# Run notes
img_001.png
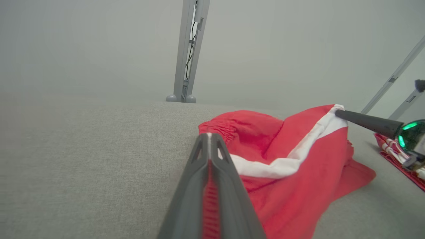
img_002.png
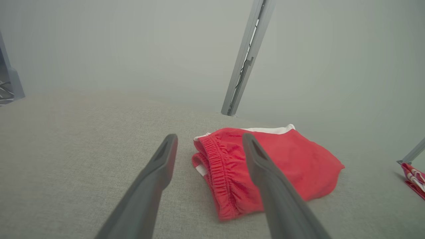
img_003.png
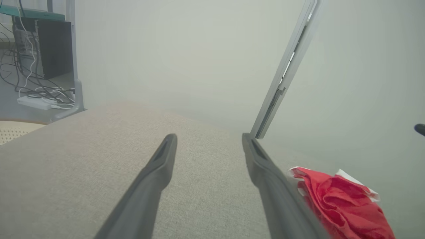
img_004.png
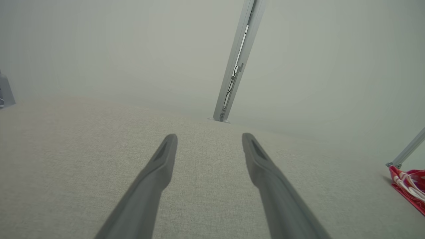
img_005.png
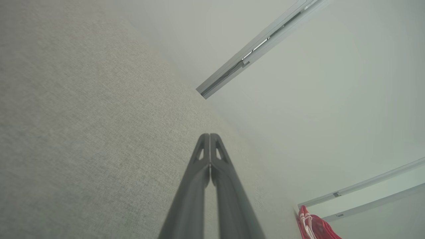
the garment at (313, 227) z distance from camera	448 mm
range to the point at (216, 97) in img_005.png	751 mm
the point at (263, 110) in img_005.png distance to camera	759 mm
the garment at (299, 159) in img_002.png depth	273 mm
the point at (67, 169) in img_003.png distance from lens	234 mm
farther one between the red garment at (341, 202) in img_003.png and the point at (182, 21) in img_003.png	The point at (182, 21) in img_003.png
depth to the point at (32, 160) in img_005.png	107 mm
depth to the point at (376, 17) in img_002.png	534 mm
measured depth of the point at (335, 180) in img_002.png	248 mm
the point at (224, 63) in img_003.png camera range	676 mm
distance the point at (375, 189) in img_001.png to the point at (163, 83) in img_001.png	574 mm
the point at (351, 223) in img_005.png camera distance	986 mm
